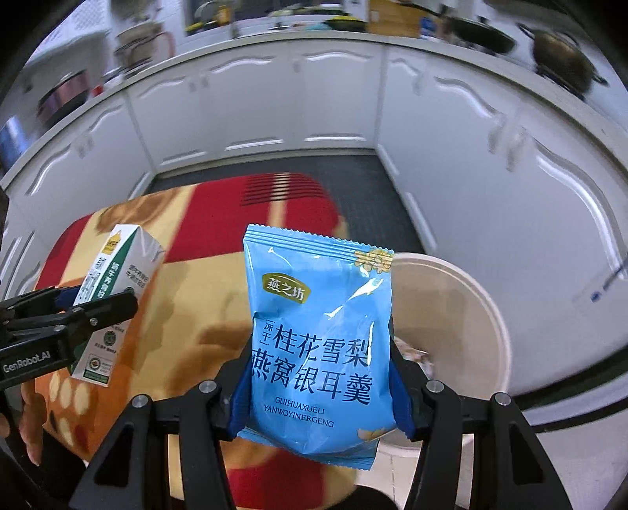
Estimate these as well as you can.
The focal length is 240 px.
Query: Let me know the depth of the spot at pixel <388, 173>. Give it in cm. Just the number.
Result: 111.0
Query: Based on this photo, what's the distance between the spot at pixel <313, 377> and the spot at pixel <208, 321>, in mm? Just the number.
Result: 146
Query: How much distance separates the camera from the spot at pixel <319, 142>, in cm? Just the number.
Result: 121.7
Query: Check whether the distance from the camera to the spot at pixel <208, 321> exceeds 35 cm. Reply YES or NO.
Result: NO.
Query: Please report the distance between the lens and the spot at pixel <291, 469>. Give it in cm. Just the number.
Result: 13.3
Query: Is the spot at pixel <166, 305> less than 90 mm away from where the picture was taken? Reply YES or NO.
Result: NO.
